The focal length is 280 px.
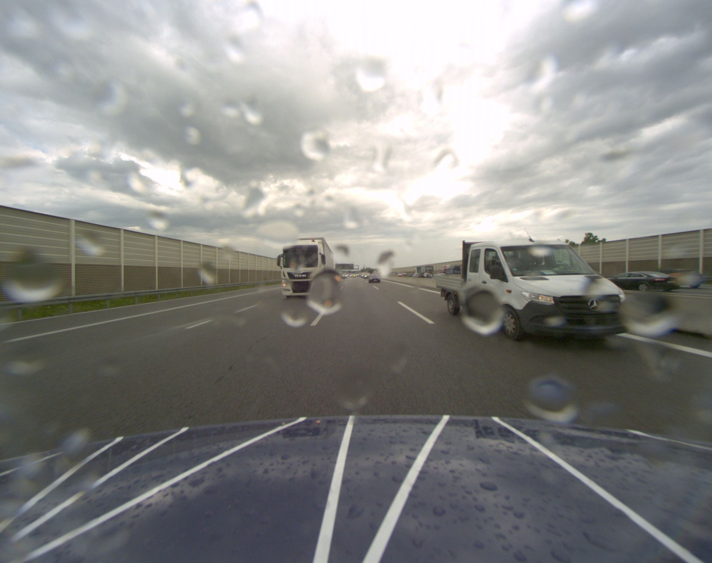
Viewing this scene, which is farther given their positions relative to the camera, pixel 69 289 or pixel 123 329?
pixel 69 289

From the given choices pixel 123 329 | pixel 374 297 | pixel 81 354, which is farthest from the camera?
pixel 374 297

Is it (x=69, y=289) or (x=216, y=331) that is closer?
(x=216, y=331)

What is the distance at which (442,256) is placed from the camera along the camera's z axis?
1074 centimetres

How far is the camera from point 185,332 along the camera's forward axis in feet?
27.3

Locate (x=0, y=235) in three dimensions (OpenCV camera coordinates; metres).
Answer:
(-19.16, -2.48, 14.81)

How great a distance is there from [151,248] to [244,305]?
1782 cm

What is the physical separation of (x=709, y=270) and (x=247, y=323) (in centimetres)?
4594

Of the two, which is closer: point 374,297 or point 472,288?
point 472,288

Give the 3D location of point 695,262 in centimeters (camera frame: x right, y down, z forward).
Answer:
(3749, -209, 3095)

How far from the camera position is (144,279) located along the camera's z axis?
25104 millimetres

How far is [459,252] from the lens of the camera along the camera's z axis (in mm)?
11246

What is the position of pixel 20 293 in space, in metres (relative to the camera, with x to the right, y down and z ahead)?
(-19.13, 0.69, 15.75)

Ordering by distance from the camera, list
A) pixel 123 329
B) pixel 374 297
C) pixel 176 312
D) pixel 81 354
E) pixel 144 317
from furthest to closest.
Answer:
pixel 374 297 → pixel 176 312 → pixel 144 317 → pixel 123 329 → pixel 81 354

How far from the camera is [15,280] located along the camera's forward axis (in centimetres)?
1550

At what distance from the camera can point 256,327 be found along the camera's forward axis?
8906 millimetres

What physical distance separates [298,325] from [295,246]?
9.30m

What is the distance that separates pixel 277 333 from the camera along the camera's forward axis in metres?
7.95

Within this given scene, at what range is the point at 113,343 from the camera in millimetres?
7212

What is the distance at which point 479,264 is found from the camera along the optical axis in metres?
11.1

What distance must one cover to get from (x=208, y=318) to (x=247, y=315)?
1.42 m

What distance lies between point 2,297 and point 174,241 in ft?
50.6

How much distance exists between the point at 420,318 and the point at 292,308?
21.2 feet
